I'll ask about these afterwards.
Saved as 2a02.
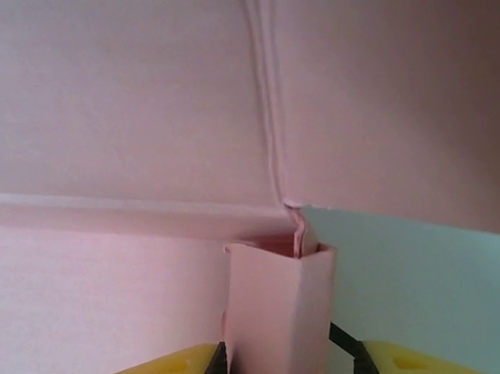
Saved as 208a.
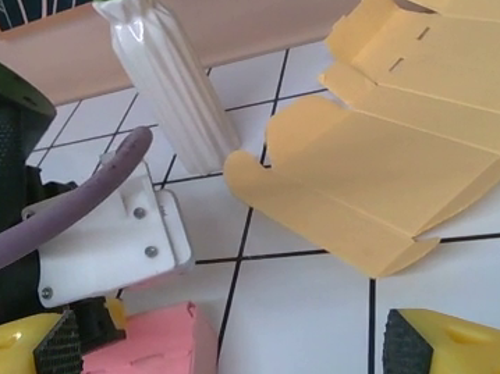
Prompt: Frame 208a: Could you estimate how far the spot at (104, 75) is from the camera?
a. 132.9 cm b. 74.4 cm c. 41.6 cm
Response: b. 74.4 cm

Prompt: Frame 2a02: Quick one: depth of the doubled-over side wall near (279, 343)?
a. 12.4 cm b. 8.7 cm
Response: b. 8.7 cm

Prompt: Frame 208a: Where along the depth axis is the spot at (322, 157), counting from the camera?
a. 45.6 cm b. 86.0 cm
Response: a. 45.6 cm

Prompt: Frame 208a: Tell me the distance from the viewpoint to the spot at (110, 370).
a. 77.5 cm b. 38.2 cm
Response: b. 38.2 cm

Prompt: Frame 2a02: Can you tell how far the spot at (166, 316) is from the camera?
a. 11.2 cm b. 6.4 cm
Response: a. 11.2 cm

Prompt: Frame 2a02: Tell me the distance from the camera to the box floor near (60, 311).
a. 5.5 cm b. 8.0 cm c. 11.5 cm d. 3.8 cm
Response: c. 11.5 cm

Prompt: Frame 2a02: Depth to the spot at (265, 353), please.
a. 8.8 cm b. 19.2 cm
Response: a. 8.8 cm

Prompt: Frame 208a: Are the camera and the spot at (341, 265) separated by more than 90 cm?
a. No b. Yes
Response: a. No

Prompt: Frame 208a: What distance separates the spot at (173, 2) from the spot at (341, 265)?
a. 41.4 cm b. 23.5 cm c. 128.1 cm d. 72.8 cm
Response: a. 41.4 cm

